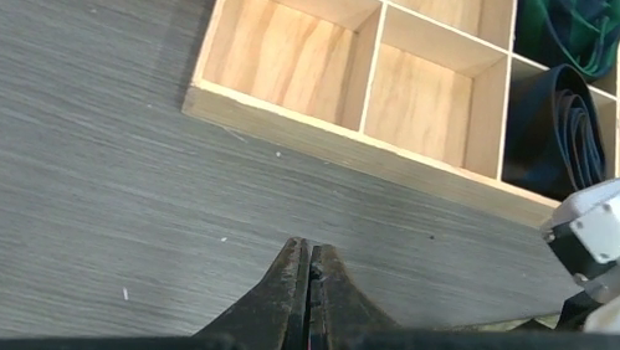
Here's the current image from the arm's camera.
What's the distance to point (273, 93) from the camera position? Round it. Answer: 39 centimetres
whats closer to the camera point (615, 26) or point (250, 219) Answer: Point (250, 219)
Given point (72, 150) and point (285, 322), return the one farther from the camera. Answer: Point (72, 150)
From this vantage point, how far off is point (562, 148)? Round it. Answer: 37 centimetres
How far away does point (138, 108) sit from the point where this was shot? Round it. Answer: 36 centimetres
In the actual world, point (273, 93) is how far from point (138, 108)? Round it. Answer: 9 centimetres
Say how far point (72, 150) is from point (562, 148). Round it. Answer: 33 centimetres
